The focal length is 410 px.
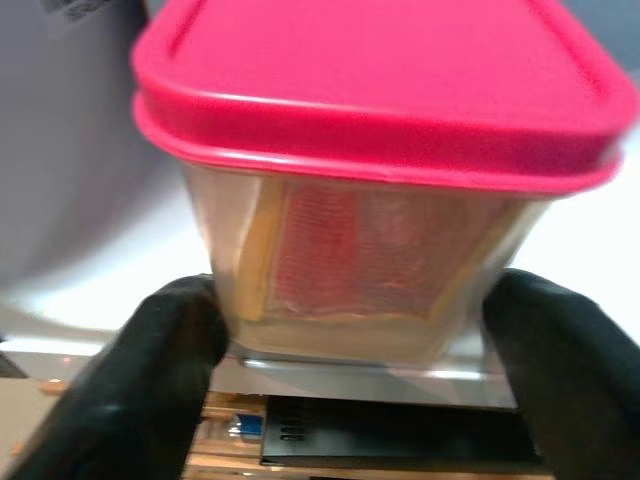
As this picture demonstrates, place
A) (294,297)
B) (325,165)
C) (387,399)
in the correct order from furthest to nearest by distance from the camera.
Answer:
1. (387,399)
2. (294,297)
3. (325,165)

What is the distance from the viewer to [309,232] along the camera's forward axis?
0.067 metres

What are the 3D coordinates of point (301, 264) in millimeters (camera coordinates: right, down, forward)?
(-4, 4, 74)

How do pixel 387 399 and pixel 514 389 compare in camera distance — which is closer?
pixel 514 389

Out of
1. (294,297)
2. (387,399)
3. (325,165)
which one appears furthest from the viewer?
(387,399)

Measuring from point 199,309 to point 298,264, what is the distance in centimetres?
2.2

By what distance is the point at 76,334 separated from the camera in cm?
10.1

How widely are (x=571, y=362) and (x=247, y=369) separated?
72mm

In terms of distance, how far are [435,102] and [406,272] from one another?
0.033m

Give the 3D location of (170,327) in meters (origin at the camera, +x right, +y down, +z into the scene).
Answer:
(-0.026, 0.015, 0.068)

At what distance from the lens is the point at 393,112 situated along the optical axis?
0.167 ft

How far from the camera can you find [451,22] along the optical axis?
0.072 m

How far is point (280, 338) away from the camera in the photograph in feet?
0.307

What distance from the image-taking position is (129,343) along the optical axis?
6.3 cm

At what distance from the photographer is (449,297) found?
0.081 metres

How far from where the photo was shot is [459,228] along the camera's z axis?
64 millimetres

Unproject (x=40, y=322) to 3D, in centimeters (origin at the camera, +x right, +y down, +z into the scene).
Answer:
(-7.2, 2.1, 10.1)

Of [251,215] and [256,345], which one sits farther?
[256,345]

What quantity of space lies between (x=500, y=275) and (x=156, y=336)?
0.067 metres

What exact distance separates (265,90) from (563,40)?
5.4cm

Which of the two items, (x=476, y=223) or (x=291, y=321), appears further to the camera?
(x=291, y=321)

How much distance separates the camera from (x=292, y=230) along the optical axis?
2.62 inches

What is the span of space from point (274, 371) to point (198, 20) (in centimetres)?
7.9
